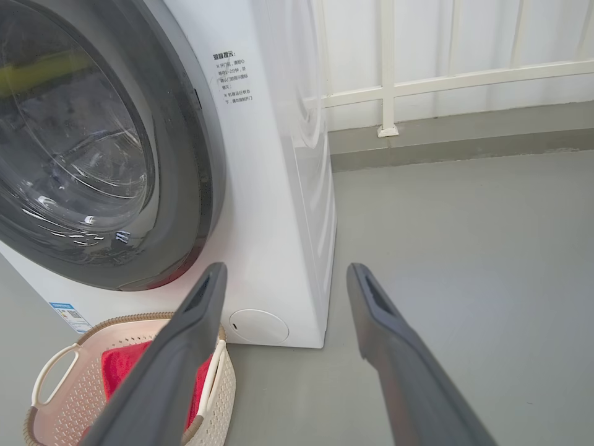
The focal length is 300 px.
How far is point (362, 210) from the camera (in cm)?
89.8
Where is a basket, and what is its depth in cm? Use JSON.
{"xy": [61, 415], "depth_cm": 44.8}
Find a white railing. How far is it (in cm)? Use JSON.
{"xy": [366, 95], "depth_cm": 102.5}
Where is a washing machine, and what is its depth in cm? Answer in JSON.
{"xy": [111, 121], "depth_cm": 37.8}
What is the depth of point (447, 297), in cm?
58.1
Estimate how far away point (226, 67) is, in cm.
28.3
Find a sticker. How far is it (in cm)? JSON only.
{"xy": [229, 62], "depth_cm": 28.1}
